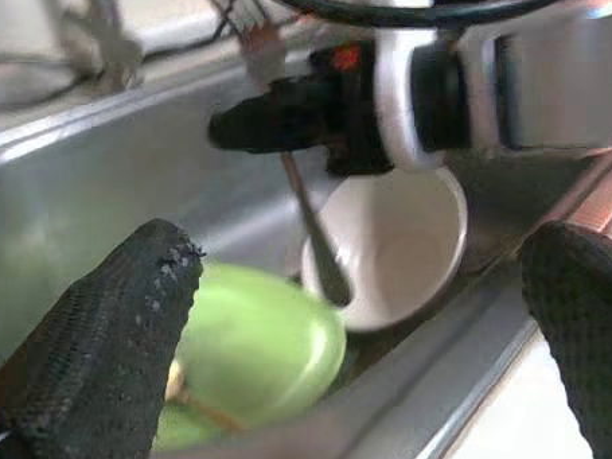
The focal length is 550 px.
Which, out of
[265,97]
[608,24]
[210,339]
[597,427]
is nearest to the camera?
[597,427]

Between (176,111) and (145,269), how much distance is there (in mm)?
448

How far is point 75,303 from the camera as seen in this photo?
0.073 meters

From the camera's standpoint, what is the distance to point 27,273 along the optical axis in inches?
16.55

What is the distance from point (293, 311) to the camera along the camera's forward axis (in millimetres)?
454

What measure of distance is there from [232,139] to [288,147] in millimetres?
31

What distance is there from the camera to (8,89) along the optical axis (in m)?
0.479

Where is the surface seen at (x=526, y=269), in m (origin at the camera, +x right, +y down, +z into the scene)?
(0.041, 0.008, 0.101)

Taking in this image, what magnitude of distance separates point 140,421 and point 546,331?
0.218 ft

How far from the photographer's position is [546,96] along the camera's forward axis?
199 millimetres

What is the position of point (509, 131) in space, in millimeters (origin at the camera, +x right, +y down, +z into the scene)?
(80, -38, 213)

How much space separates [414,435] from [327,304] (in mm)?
295

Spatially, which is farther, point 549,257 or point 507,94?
point 507,94

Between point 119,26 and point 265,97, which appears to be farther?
point 119,26

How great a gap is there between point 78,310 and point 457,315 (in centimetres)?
16.1

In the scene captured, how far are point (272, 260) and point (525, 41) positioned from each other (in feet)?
1.244

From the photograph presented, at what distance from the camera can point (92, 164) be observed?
45.7cm

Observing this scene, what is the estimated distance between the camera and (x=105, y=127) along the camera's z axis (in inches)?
18.05

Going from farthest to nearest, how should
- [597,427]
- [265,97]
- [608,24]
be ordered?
1. [265,97]
2. [608,24]
3. [597,427]

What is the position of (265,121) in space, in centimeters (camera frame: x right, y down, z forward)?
(-1.8, -4.8, 24.7)

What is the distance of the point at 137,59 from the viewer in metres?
0.480

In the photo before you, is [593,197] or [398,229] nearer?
[593,197]

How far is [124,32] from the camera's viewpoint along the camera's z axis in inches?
18.02
